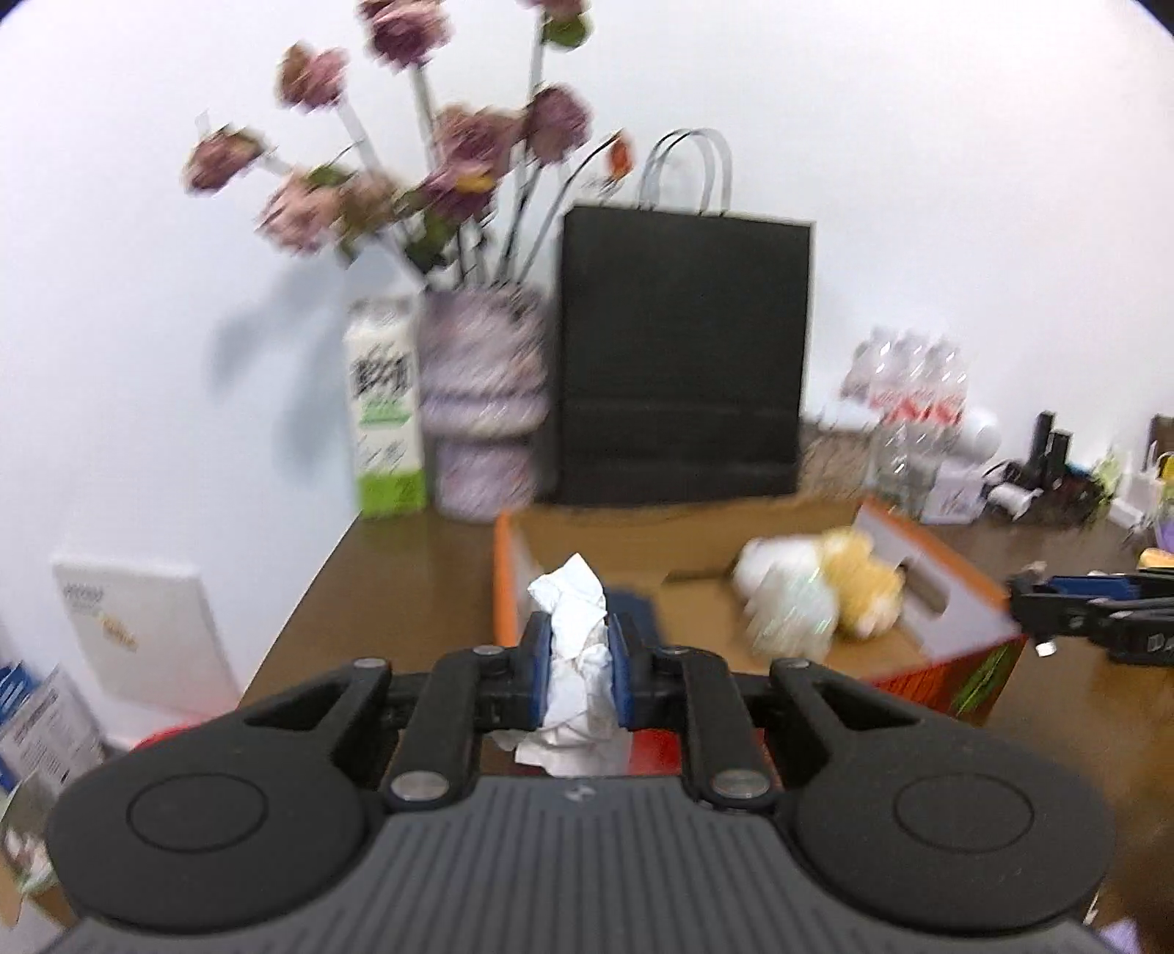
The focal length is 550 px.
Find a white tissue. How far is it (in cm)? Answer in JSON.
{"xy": [580, 737], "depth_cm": 12.7}
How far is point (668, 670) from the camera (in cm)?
10.6
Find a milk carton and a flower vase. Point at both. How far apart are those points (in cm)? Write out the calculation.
Milk carton: pixel (381, 336), depth ≈ 51.7 cm
Flower vase: pixel (483, 365), depth ≈ 50.7 cm
Gap in the image plane ≈ 11.7 cm
Depth gap = 51.7 - 50.7 = 1.0 cm
Distance = √(gap in the image plane² + depth gap²) = √(11.7² + 1.0²) = 11.7 cm
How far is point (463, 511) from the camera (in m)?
0.577
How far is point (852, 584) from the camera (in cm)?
37.1
